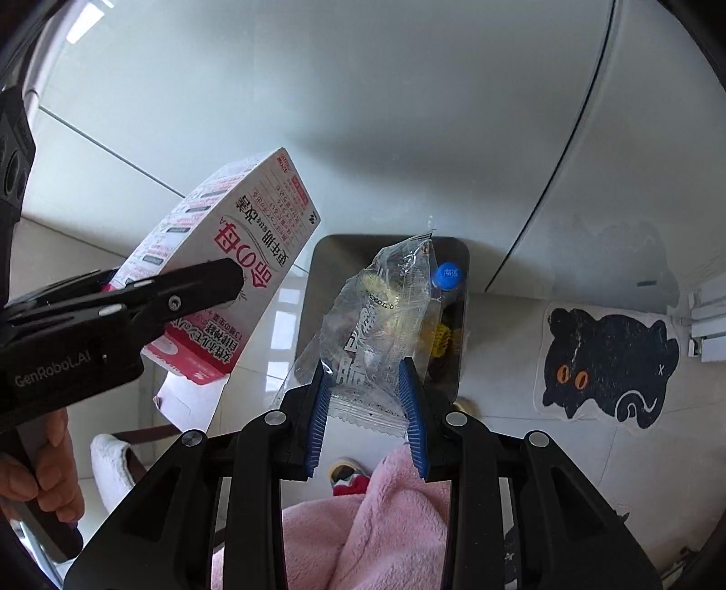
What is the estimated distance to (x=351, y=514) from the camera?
415 mm

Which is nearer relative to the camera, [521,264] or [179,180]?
[179,180]

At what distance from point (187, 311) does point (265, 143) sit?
0.152m

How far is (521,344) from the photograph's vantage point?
57.6 cm

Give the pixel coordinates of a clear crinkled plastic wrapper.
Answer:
(382,317)

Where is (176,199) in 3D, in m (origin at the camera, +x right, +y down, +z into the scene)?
(-0.236, -0.125, 0.281)

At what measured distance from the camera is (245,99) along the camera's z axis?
128 mm

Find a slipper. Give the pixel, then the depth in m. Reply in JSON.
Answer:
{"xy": [347, 475], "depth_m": 0.593}

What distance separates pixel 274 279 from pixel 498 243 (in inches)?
10.37

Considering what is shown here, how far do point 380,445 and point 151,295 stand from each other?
2.213ft

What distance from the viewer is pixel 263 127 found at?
6.22 inches

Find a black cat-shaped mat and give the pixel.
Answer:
(608,362)

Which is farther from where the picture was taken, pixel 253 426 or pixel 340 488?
pixel 340 488

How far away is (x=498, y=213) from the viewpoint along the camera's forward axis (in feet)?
0.758

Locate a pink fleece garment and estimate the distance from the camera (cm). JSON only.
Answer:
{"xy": [363, 523], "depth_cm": 37.5}

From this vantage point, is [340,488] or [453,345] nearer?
[453,345]

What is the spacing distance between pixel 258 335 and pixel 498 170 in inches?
29.99

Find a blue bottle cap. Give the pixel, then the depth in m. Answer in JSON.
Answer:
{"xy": [446, 274], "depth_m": 0.318}

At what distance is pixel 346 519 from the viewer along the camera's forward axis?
1.286ft

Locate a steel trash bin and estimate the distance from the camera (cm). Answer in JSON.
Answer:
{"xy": [319, 289], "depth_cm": 36.2}

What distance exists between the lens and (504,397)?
0.567 m

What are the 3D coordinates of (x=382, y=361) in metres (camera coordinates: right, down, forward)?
(0.010, 0.032, 0.136)

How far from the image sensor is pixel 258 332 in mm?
782
